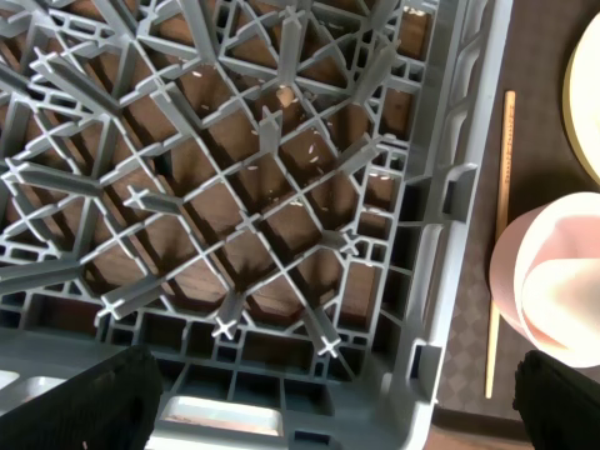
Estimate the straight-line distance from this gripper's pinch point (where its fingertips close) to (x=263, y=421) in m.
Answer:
0.152

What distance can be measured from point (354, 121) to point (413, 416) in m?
0.198

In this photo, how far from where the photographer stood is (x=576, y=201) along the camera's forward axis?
0.260 m

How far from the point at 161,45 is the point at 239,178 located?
0.099m

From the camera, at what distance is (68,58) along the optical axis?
10.42 inches

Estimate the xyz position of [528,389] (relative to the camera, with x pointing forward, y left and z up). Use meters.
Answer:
(0.086, -0.051, -0.037)

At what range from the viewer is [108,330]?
0.273 meters

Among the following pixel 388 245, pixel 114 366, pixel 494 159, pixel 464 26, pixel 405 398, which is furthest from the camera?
pixel 494 159

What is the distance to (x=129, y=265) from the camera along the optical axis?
28.5 centimetres

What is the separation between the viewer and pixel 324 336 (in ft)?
0.686

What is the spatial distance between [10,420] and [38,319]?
0.814 ft

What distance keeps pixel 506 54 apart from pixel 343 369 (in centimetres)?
27.3

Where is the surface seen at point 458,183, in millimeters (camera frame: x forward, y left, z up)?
(218, -88, 23)

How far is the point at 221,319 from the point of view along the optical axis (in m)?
0.206

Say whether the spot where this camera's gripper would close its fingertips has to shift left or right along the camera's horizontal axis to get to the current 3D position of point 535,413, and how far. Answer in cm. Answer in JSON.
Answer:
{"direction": "right", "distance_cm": 4.3}

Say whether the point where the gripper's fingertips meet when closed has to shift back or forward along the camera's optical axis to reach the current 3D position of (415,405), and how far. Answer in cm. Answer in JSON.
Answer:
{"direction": "forward", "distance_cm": 10.9}

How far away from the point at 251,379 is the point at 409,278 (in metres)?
0.126

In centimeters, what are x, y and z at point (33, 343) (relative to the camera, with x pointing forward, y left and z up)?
(25.6, 15.9, -7.1)

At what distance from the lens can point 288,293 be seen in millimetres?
292

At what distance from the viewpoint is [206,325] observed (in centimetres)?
28.3

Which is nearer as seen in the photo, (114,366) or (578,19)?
(114,366)

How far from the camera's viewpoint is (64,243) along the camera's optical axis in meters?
0.279

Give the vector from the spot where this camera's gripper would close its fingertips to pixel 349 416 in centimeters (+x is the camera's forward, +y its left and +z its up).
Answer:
(14.3, -2.1, -8.0)

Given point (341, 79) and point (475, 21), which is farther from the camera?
point (341, 79)

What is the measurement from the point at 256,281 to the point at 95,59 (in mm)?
185

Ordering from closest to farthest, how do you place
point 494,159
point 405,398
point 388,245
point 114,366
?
point 114,366, point 405,398, point 388,245, point 494,159

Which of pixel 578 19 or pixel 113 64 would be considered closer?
pixel 113 64
